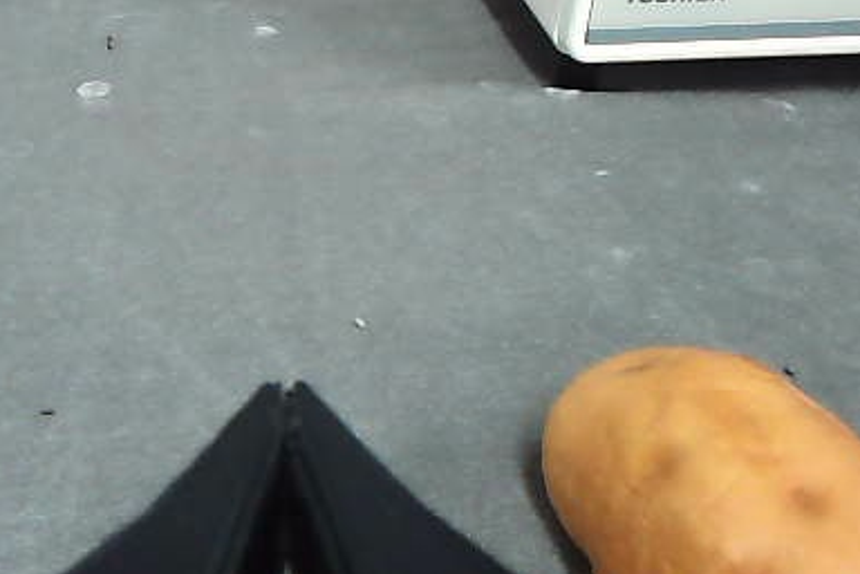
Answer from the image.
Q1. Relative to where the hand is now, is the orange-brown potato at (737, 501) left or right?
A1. Right, judging by the image.

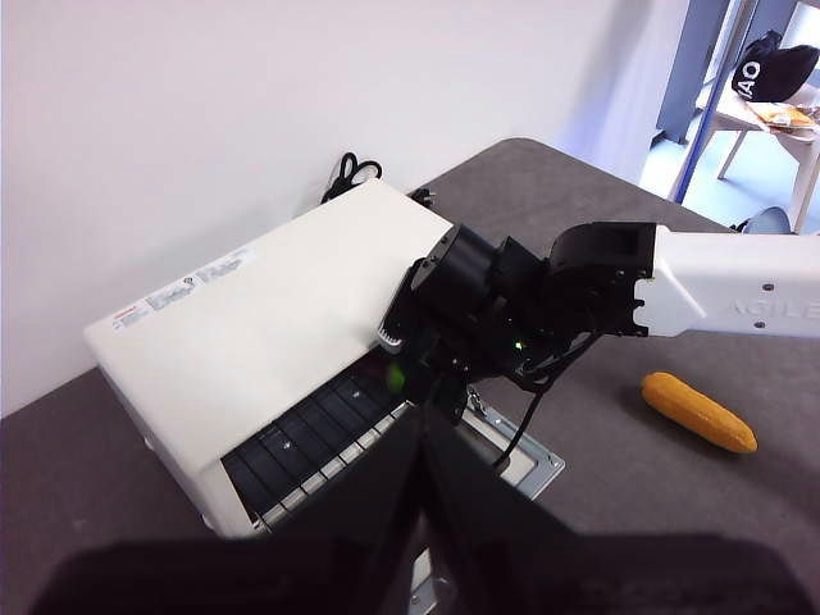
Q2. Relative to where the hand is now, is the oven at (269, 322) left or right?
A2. Left, judging by the image.

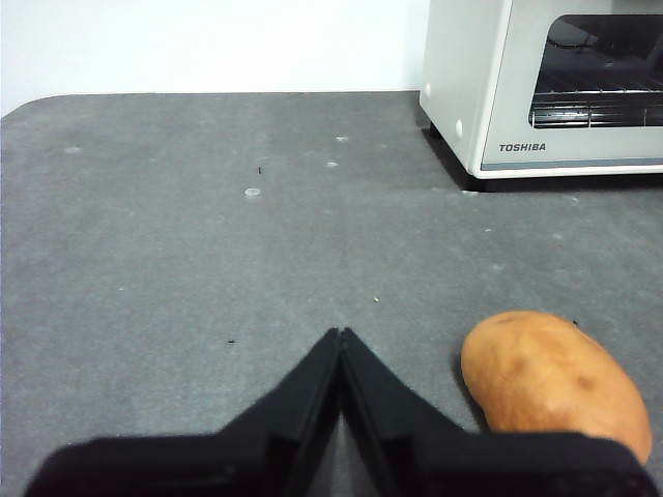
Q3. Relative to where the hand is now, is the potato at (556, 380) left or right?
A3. Right, judging by the image.

